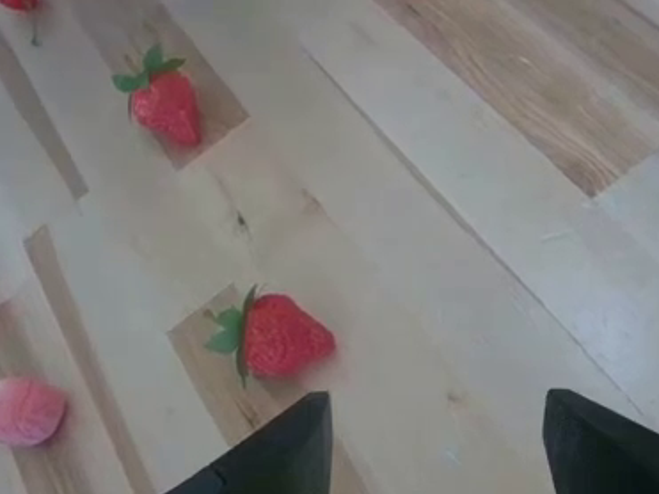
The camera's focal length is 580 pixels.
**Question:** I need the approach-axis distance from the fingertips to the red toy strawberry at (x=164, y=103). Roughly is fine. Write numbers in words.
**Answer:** Twenty centimetres.

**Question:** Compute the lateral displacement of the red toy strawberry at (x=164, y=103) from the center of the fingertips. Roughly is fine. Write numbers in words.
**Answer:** Twelve centimetres left.

